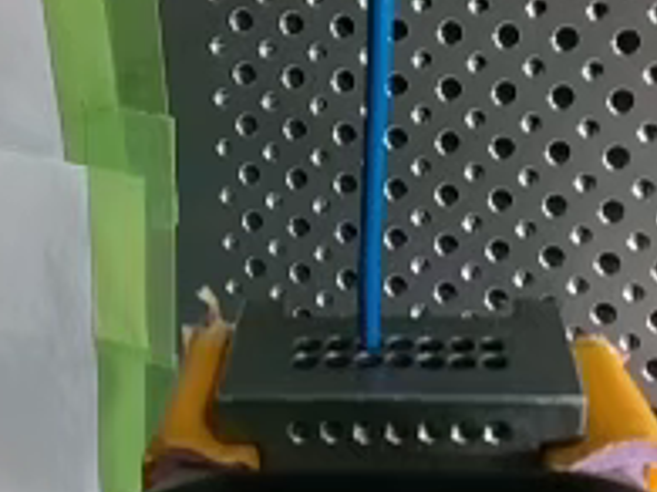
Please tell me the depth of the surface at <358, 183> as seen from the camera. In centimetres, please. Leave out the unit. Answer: 38.5
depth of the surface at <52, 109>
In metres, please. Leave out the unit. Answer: 0.423
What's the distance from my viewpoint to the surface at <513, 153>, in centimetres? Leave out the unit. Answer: 35.9
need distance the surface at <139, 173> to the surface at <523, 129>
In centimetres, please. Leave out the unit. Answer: 16.0
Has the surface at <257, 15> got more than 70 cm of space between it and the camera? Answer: nope
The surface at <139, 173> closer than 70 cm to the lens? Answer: yep
